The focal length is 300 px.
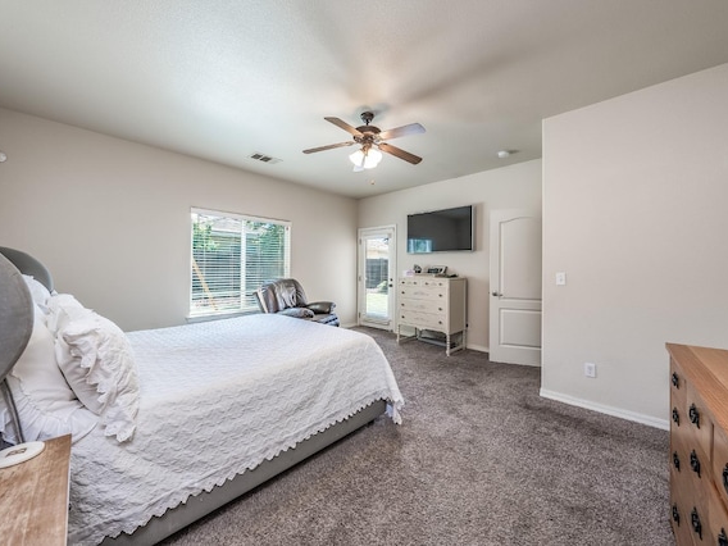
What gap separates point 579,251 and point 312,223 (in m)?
4.03

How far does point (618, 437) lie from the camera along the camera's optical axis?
2121 mm

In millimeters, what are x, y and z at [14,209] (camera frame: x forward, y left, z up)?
(2916, 3220, 588)

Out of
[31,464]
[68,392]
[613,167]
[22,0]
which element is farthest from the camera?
[613,167]

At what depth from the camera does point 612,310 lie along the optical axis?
2.44 m

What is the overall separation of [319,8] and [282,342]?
211cm

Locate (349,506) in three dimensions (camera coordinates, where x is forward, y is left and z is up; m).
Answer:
(1.58, 0.07, -1.23)

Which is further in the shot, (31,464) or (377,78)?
(377,78)

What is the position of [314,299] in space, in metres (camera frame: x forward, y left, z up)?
(5.42, 0.87, -0.47)

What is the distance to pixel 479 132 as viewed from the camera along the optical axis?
10.2 feet

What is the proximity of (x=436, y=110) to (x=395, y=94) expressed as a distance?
49 centimetres

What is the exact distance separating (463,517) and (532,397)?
1688 millimetres

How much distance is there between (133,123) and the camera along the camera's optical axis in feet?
10.1

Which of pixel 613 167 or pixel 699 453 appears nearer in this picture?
pixel 699 453

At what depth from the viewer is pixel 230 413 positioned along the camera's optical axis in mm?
1562

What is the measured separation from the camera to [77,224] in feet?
10.5

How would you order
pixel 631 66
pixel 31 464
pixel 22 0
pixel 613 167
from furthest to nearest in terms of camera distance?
pixel 613 167 > pixel 631 66 > pixel 22 0 > pixel 31 464

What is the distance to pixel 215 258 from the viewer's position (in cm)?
432

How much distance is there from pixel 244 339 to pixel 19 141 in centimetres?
288

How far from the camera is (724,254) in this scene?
2.01 metres

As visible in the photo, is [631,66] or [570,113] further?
[570,113]

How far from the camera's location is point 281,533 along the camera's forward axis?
1.44 m

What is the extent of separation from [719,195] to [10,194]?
582 centimetres
